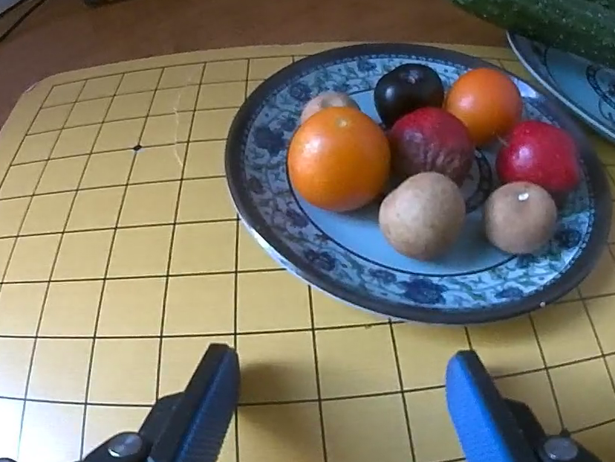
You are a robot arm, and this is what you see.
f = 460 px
Question: Pushed sideways the long way to the frame's border, which border does the yellow gridded board seen at (98, 254) hit, right or left?
Answer: right

Question: Hit the blue-and-white patterned ceramic plate seen at (571, 254) sideways toward the farthest side edge of the frame. Which way is that, left or right?
Answer: left

Question: Which vertical rule-of-thirds line is the yellow gridded board seen at (98, 254) farther from: right or left?
Answer: right

